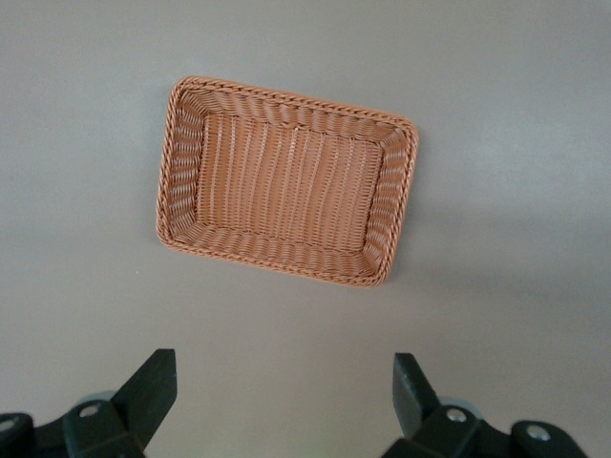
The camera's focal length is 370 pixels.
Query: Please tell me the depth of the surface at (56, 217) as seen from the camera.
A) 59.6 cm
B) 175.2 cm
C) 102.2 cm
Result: A
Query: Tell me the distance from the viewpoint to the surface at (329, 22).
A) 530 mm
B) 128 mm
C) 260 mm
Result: A
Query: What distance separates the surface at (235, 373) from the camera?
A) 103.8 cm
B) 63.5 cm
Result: B
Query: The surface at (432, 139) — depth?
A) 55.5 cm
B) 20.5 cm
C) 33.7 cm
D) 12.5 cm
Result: A
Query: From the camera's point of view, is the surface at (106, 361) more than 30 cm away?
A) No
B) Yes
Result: B
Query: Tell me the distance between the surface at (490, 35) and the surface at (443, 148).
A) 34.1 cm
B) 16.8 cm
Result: B
